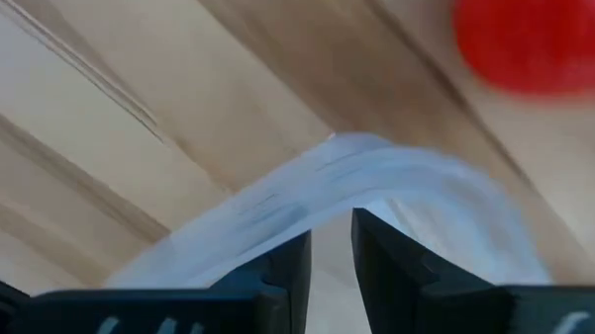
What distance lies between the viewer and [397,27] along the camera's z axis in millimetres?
108

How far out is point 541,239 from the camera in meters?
0.153

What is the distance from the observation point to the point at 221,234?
0.502 ft

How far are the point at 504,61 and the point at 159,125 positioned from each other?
0.130 m

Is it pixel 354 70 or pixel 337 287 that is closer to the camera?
pixel 354 70

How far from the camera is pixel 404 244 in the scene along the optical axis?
0.076 m

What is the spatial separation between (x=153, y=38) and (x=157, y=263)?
0.109m

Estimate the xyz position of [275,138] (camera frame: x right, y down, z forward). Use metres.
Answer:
(-0.009, -0.011, 0.128)

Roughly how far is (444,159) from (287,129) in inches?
2.62

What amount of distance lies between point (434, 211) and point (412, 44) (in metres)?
0.078

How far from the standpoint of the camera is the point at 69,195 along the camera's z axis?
143 mm

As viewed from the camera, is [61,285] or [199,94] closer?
[199,94]

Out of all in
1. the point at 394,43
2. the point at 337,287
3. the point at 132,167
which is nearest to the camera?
the point at 394,43

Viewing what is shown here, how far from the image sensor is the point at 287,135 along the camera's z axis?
0.128 m

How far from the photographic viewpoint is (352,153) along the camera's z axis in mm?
132

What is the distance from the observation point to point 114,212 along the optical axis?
0.484 ft

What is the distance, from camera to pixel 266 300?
4.2 centimetres

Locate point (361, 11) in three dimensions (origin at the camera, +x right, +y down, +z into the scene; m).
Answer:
(0.021, -0.052, 0.105)

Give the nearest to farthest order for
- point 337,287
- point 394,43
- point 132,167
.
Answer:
point 394,43
point 132,167
point 337,287

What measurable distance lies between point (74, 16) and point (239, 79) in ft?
0.187

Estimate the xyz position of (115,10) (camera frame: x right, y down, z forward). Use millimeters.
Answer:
(-60, -52, 106)

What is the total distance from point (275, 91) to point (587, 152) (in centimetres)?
13.0

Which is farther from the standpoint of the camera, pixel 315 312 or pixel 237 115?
pixel 315 312
